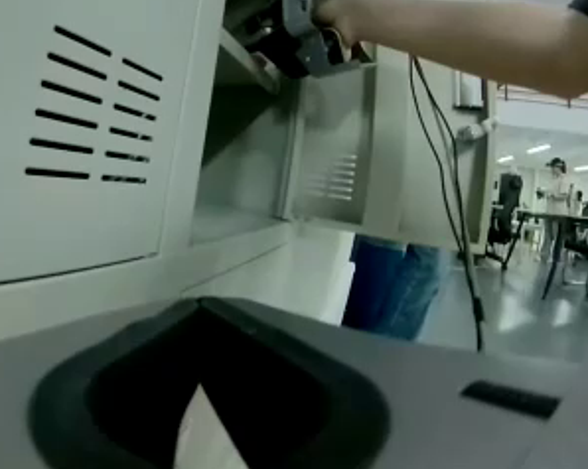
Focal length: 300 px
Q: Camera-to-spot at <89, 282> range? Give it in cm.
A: 11.7 centimeters
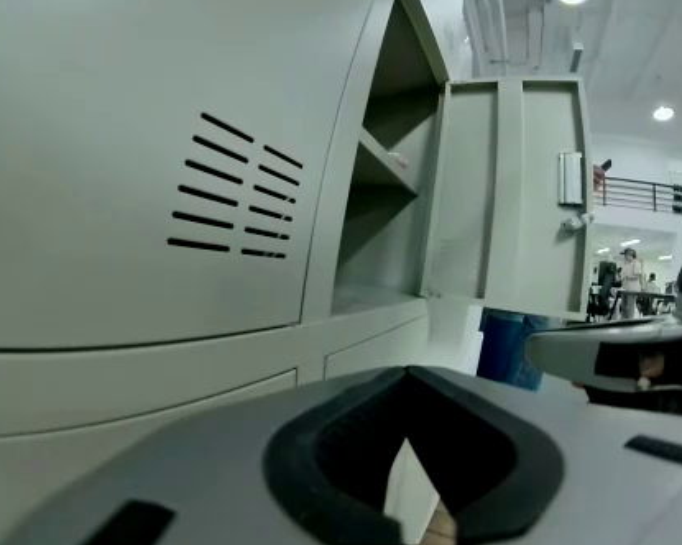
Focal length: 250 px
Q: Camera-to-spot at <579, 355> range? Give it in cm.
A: 8.8 centimeters
